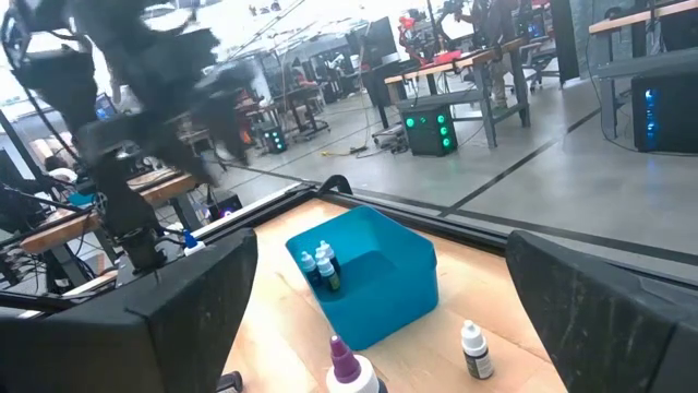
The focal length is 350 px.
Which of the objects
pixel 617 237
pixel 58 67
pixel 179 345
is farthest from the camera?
pixel 617 237

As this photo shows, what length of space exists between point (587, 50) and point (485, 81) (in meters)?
1.193

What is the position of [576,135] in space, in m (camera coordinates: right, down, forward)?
(1.865, -0.472, 2.840)

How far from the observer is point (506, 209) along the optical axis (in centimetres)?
216.3

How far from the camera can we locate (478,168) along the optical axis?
2.877 metres

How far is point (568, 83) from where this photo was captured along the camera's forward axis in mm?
4133

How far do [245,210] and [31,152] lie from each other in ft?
7.160

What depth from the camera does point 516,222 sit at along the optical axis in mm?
1989

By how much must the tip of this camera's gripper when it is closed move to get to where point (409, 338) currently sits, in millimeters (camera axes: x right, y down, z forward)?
(49, 120, 228)

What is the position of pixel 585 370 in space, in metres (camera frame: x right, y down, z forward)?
(0.052, 0.038, 0.076)

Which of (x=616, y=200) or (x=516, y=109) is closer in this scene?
(x=616, y=200)

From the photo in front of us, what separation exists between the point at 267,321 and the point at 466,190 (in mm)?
2339

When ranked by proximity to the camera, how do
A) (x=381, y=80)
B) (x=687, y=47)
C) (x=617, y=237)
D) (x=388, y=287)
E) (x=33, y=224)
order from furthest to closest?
(x=381, y=80)
(x=687, y=47)
(x=33, y=224)
(x=617, y=237)
(x=388, y=287)

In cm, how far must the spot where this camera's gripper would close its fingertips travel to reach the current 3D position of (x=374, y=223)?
39.6

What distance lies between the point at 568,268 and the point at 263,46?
4644mm

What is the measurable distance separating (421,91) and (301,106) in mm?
1595

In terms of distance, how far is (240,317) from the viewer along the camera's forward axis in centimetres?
9.6

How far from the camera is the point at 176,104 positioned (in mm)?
332

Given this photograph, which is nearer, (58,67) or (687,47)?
(58,67)

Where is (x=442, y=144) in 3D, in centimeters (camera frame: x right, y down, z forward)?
(91.6, -47.5, 339.1)

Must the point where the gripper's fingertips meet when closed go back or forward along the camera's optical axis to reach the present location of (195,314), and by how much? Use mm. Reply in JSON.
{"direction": "back", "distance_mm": 36}

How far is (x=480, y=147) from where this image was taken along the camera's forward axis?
3293 millimetres

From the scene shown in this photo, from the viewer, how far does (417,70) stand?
3383 mm

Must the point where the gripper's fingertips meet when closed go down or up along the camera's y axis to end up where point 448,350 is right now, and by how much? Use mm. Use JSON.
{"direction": "down", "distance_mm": 120}

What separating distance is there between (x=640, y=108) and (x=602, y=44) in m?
1.206

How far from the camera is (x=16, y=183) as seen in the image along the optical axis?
80.90 inches

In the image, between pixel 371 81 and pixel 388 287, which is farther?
pixel 371 81
